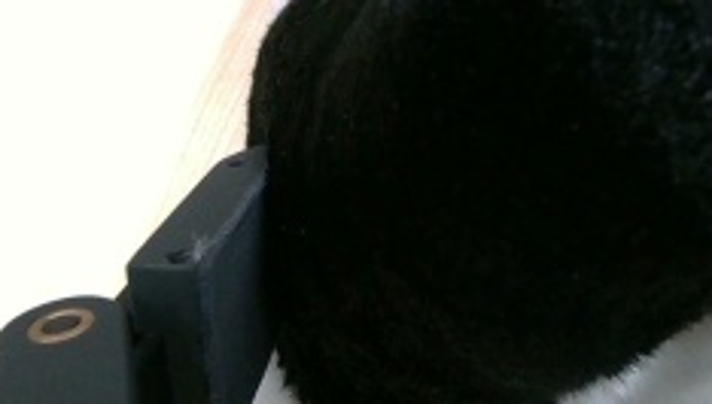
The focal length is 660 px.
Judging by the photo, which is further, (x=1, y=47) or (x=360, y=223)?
(x=1, y=47)

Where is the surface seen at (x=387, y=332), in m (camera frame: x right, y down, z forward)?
(0.004, 0.015, 0.079)

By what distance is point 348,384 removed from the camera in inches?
3.61

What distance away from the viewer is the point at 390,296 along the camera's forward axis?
0.075m

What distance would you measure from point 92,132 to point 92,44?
36mm

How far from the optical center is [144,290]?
0.072 metres

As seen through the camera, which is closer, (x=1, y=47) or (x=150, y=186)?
(x=150, y=186)

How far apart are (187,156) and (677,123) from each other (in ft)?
0.619

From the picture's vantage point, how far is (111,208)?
0.212 meters

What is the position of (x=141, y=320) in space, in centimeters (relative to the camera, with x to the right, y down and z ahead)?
(-2.2, 1.2, 7.3)

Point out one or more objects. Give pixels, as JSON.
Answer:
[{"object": "black fur", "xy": [530, 129]}]

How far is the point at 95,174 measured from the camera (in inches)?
8.52

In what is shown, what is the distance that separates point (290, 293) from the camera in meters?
0.094

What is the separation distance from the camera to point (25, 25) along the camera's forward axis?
240 millimetres

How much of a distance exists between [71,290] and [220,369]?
5.54 inches

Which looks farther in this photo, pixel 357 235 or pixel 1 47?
pixel 1 47

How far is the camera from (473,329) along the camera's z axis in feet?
0.225
